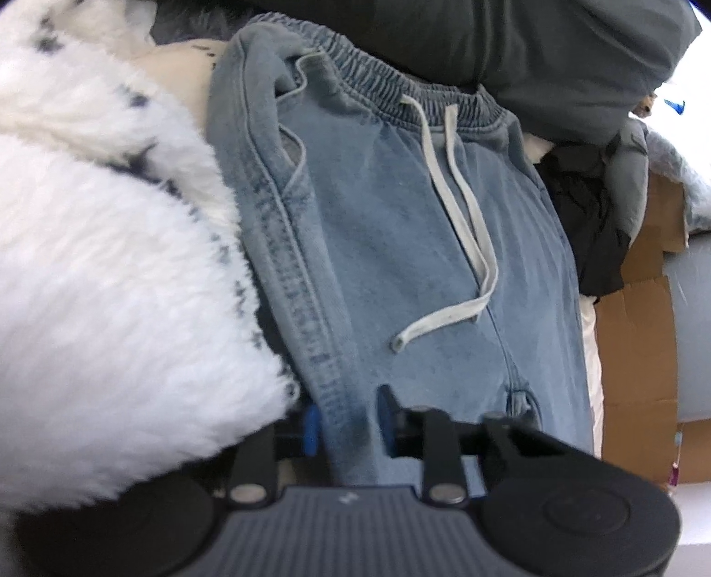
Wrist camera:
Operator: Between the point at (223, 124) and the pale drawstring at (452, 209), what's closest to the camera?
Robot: The point at (223, 124)
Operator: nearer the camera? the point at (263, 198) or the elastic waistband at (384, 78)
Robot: The point at (263, 198)
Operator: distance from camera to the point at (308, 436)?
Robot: Approx. 8.8 cm
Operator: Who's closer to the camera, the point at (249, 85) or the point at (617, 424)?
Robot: The point at (249, 85)
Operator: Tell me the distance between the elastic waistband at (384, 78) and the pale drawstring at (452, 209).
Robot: Approx. 12.3 cm
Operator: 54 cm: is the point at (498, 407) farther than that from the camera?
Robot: No
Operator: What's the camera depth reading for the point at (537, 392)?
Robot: Approx. 33.7 cm
